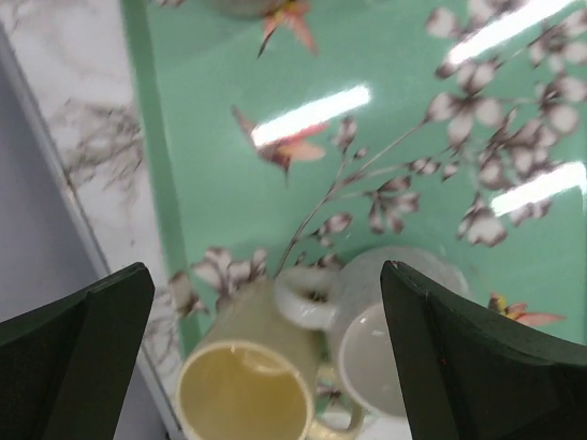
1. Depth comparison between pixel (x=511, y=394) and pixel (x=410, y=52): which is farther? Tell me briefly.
Pixel (x=410, y=52), it's more distant.
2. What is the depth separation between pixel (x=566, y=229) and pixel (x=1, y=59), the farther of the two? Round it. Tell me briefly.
My estimate is 2 in.
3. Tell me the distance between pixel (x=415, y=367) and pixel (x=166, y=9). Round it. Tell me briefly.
About 11 in.
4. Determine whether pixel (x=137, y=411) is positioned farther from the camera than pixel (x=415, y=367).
yes
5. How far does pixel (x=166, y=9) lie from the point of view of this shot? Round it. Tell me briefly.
Around 11 in.
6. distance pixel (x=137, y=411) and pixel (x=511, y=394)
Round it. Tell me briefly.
Looks like 15 in.
